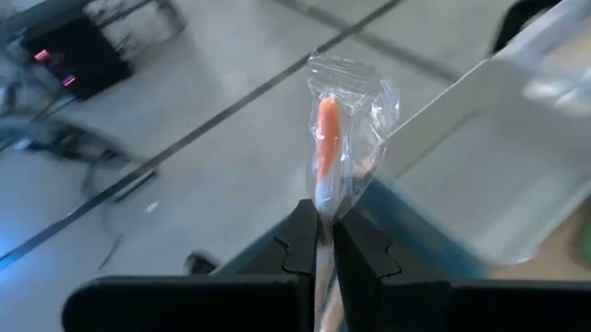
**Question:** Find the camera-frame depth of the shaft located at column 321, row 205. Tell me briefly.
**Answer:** Its depth is about 101 millimeters.

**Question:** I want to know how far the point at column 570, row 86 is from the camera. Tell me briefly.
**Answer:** Estimated at 273 millimeters.

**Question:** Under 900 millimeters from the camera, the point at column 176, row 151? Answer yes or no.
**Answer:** no

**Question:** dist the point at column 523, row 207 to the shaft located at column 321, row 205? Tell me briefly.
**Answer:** Roughly 284 millimeters in a straight line.

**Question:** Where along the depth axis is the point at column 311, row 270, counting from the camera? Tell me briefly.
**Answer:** Around 61 millimeters.

